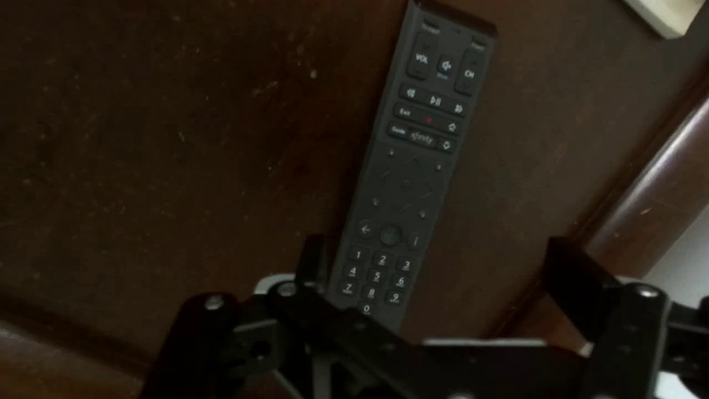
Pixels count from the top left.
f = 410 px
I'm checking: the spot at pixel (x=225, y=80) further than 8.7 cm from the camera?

yes

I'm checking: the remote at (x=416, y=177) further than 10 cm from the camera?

yes

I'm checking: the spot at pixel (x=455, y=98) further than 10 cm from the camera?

yes

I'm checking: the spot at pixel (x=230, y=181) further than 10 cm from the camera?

yes

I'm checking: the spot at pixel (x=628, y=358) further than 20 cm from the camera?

no

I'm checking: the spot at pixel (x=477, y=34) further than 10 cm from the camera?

yes

